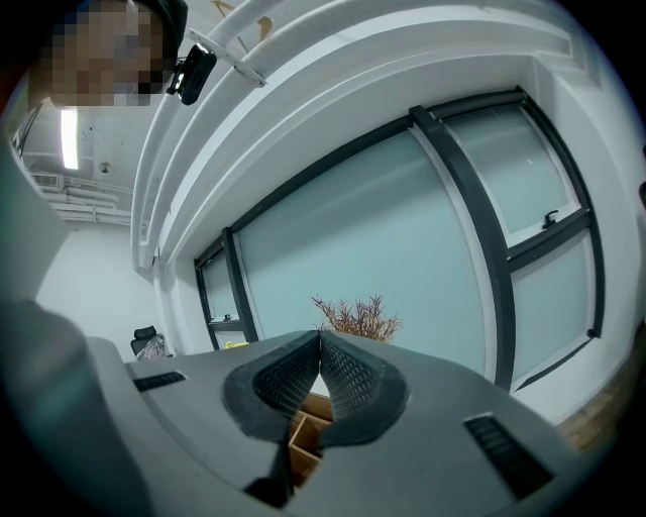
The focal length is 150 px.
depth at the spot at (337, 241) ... 33.5 in
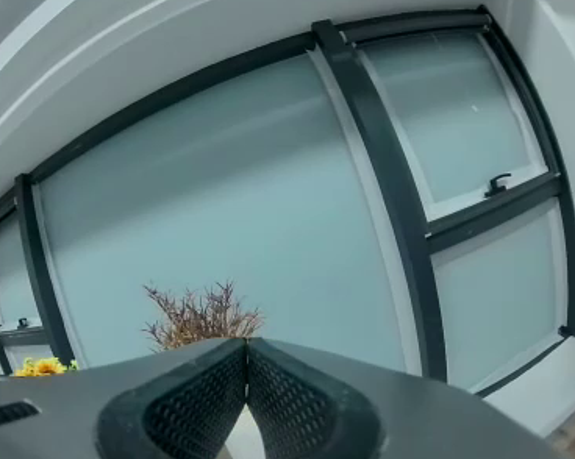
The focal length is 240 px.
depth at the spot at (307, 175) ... 33.0 in
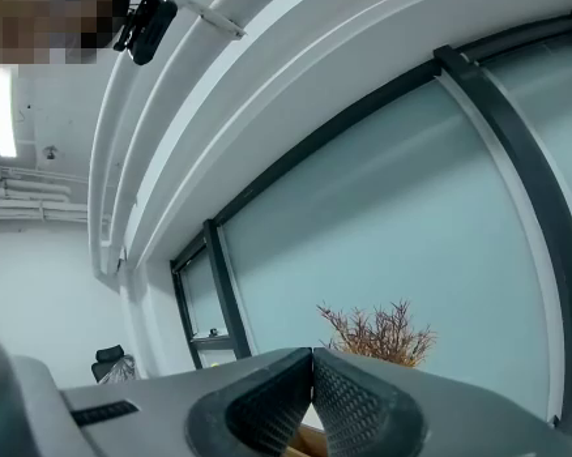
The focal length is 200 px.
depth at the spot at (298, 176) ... 40.2 in
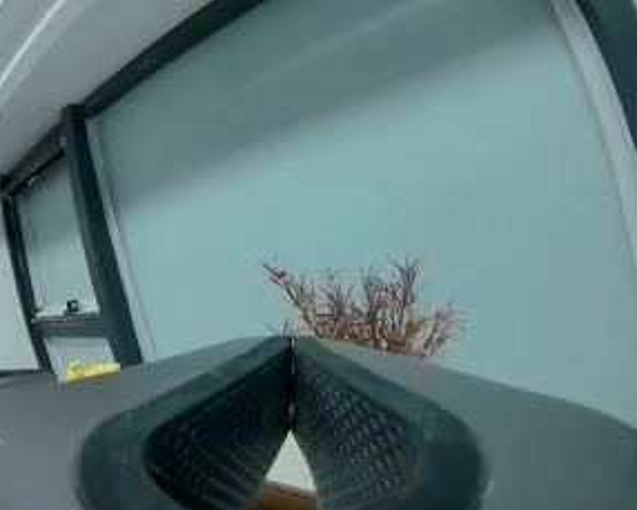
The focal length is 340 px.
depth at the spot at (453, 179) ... 28.0 in
